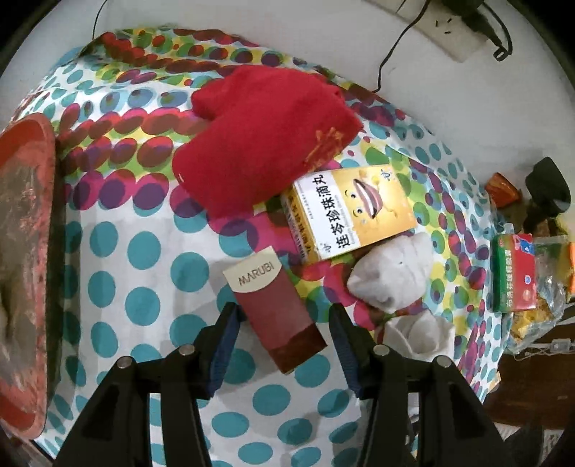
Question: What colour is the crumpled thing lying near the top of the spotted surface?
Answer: The crumpled thing is bright red.

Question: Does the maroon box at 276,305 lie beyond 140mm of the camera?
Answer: No.

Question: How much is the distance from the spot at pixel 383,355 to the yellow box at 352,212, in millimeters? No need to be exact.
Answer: 82

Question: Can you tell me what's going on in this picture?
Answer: Black gripper fingers are reaching down around a small maroon box on a surface covered in colourful dots. A crumpled red item, a yellow box with a white label and some crumpled white things lie nearby. Part of a reddish-brown round container shows at the left, and there is some clutter on the right.

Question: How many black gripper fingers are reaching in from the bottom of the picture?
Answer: There are two black gripper fingers.

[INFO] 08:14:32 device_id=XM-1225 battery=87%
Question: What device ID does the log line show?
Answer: XM-1225

